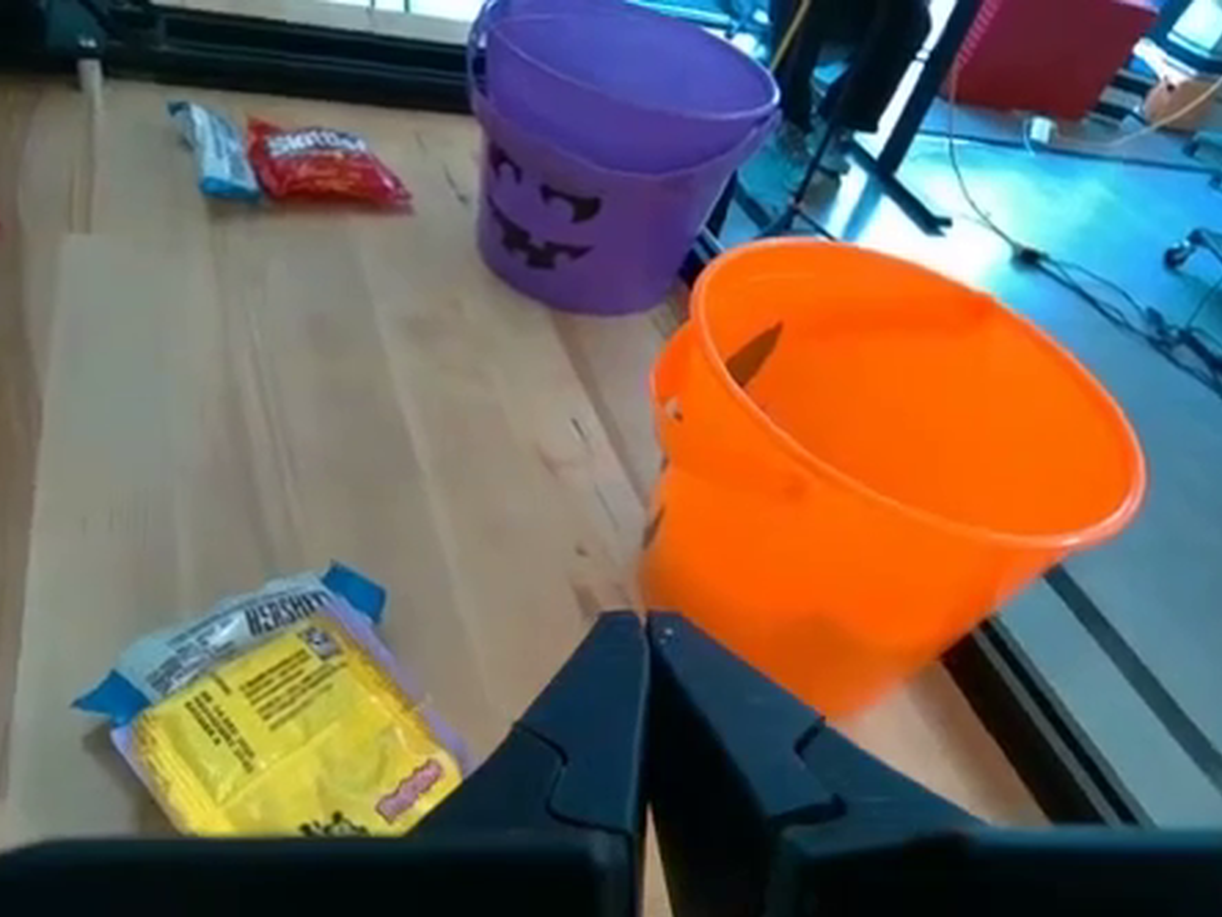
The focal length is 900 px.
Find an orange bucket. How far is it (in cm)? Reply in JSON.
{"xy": [901, 444], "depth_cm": 35.3}
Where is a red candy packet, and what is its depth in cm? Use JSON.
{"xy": [315, 163], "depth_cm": 48.1}
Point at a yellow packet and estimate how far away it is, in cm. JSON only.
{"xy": [290, 744], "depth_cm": 23.9}
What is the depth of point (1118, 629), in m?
1.73
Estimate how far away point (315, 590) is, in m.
0.28
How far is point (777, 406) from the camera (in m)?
0.36
